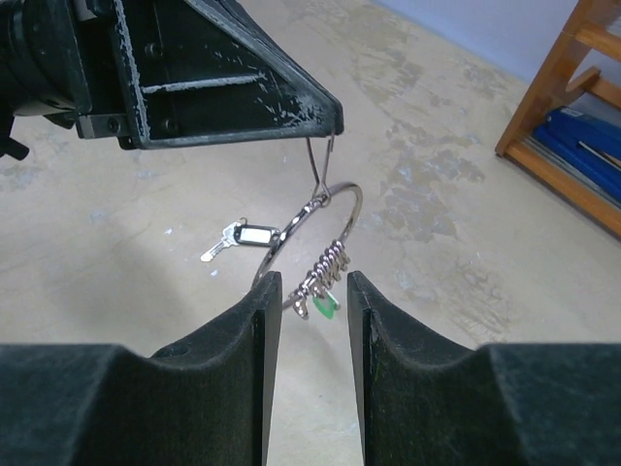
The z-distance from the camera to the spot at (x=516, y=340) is 34 cm.
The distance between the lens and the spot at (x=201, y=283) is 37 cm.
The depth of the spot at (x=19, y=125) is 47 cm.
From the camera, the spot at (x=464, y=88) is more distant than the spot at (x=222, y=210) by 10 cm.
